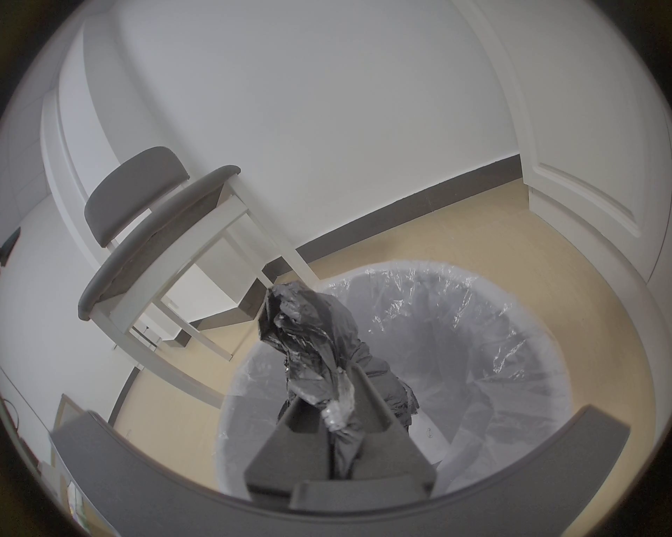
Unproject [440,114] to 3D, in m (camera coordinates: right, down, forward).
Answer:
(0.331, -0.486, 0.408)

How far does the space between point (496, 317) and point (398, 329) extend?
99mm

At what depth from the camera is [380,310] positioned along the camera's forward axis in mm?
168

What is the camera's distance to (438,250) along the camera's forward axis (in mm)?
466

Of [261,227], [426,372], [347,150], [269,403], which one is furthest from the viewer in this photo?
[347,150]

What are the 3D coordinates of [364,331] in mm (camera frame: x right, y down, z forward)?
(31, 66, 184)

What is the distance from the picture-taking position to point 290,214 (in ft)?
2.373

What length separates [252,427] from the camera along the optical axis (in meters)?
0.117

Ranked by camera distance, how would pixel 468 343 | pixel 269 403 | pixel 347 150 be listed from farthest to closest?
pixel 347 150
pixel 269 403
pixel 468 343

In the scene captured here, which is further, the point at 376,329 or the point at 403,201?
the point at 403,201

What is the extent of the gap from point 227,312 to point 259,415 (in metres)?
0.756

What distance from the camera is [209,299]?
28.34 inches

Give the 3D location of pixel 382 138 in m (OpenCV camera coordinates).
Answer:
(0.150, -0.419, 0.498)

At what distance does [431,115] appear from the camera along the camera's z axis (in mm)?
418

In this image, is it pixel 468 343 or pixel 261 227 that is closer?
pixel 468 343

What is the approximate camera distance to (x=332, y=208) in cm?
68.4

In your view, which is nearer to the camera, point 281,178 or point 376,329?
point 376,329

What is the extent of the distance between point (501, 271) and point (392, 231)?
0.416 m

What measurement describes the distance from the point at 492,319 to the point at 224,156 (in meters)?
0.882

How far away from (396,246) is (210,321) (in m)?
1.012

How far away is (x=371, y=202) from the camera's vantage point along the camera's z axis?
644 mm

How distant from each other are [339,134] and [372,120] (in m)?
0.116

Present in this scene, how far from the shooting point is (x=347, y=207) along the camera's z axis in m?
0.672
